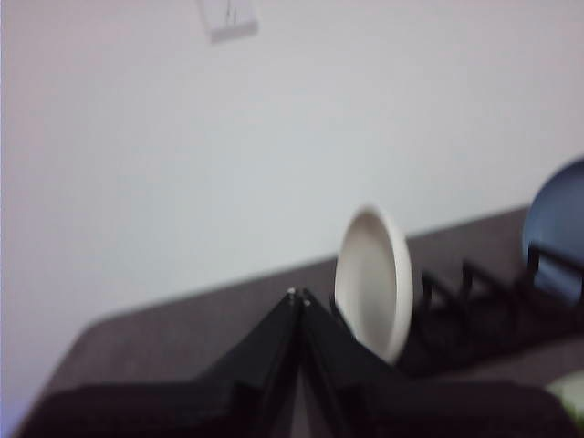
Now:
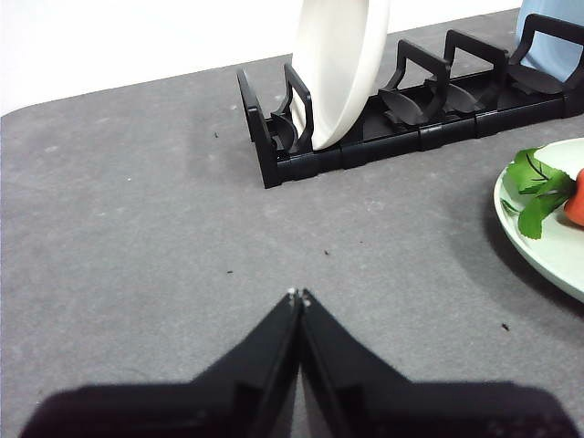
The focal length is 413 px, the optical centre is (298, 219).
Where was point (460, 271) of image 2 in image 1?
out of view
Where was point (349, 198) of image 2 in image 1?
hidden
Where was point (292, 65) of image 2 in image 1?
[335, 294]
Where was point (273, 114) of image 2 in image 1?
hidden
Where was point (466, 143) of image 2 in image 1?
[496, 367]
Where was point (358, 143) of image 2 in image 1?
hidden
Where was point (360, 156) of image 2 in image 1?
hidden
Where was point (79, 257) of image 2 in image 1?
out of view
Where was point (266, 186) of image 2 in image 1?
hidden
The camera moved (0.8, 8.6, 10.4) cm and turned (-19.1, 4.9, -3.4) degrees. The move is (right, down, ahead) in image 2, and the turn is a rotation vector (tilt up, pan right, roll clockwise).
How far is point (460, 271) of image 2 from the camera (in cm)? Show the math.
In image 1: out of view, so can't triangulate
Depth ≈ 27.8 cm
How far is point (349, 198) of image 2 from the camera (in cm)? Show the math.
In image 1: hidden, so can't triangulate
Depth ≈ 36.1 cm
